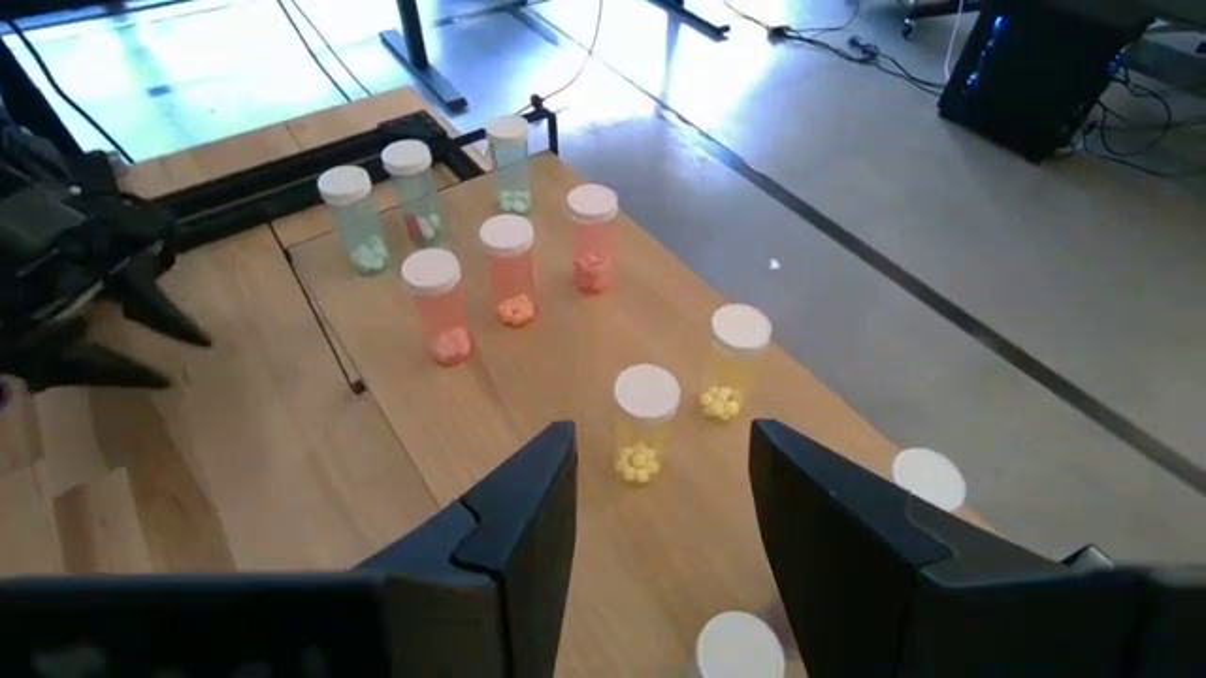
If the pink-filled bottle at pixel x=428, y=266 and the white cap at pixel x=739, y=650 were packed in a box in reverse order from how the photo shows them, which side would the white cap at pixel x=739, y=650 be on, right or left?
Left
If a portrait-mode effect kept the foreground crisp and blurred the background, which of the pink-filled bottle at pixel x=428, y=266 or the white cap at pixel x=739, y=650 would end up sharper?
The white cap
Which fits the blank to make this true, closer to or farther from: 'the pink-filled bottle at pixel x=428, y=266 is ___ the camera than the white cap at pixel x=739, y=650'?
Farther from
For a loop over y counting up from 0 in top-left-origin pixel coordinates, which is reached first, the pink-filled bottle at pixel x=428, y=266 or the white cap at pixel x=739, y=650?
The pink-filled bottle
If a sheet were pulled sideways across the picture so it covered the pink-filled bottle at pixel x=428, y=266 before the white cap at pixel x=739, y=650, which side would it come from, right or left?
Left
